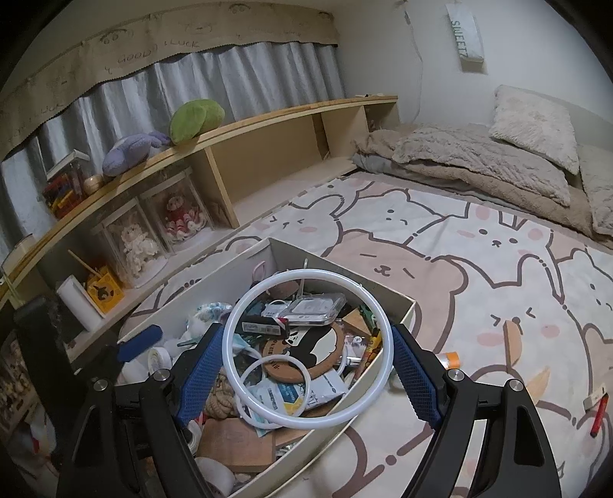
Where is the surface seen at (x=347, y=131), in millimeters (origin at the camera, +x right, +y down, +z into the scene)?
(177, -601, 949)

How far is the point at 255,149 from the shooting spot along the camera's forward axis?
852 millimetres

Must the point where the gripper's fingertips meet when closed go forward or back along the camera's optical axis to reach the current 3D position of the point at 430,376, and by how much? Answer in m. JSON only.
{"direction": "back", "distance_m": 0.060}

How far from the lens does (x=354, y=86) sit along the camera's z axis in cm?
107.0

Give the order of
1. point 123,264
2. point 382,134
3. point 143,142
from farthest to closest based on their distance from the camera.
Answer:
point 382,134
point 123,264
point 143,142

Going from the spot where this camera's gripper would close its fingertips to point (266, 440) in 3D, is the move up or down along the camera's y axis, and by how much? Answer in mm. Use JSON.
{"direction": "down", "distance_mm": 125}

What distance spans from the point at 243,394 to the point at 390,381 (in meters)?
0.24

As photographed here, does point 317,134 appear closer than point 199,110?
No

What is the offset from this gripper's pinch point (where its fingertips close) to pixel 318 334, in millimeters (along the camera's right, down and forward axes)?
(10, 43, 131)

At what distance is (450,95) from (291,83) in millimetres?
766

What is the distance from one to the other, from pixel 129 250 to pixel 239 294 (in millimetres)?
398

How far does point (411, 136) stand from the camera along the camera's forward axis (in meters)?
0.71

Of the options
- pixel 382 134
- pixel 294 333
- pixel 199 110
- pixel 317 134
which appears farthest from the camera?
pixel 317 134

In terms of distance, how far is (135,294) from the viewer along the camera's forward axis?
1.654 ft

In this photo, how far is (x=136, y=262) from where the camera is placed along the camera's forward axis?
0.52 meters

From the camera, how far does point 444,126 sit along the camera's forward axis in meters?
0.67

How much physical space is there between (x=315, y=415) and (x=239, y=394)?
0.463 feet

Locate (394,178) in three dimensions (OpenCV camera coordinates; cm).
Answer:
(31.0, -31.0, 78.3)

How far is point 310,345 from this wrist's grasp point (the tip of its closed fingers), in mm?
130

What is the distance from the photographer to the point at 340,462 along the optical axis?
198 mm

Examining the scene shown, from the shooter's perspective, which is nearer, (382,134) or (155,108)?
(155,108)

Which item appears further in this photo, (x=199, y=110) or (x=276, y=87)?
(x=276, y=87)

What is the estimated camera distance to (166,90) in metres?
0.56

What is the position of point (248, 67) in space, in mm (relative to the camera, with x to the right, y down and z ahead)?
(-259, -838, 731)

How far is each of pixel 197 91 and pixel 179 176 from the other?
42.8cm

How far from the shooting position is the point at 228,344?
0.10 metres

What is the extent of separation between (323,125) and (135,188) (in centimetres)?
89.7
